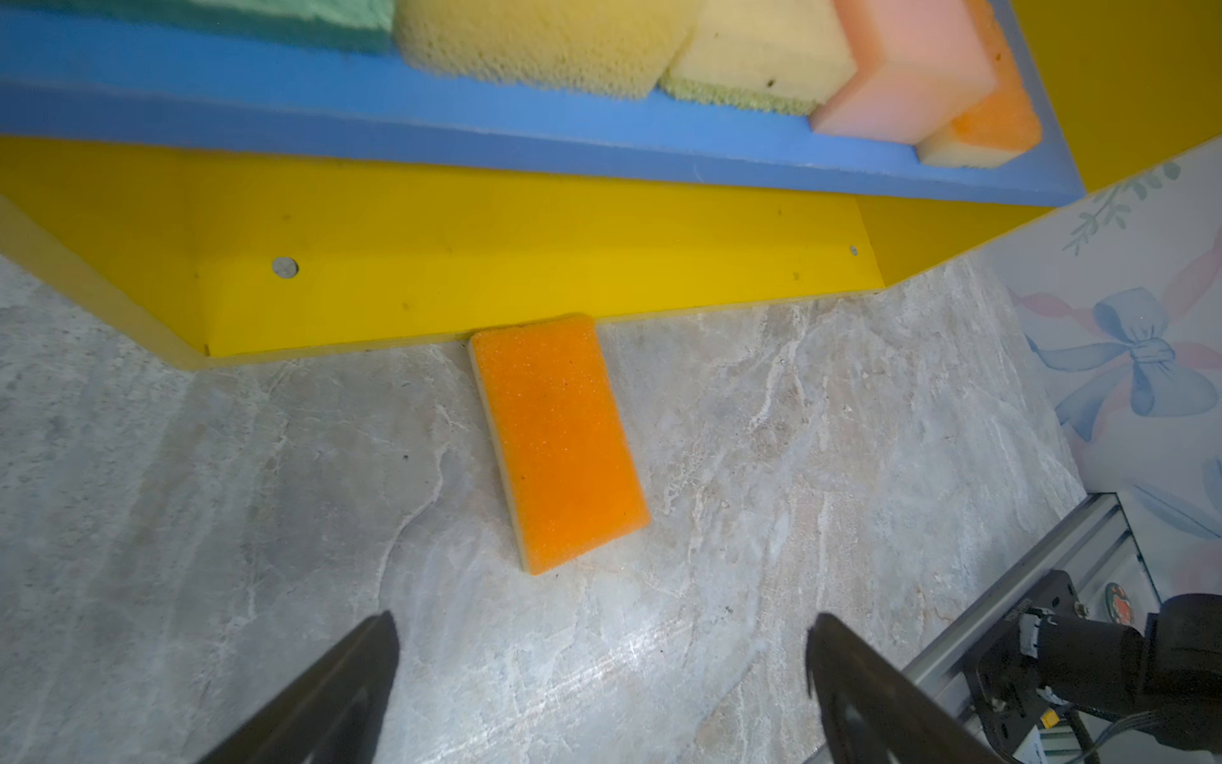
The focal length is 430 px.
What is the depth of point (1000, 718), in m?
0.338
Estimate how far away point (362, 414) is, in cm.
20.3
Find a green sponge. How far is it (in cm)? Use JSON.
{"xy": [345, 27], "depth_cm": 8.4}
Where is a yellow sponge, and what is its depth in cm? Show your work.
Position in the image: (604, 49)
Endpoints: (400, 48), (678, 48)
Apparent size = 678 - 400 = 278 px
True size ≈ 6.6 cm
Distance = focal length × true size / apparent size = 430 × 6.6 / 278 = 10.2 cm
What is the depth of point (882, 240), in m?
0.391
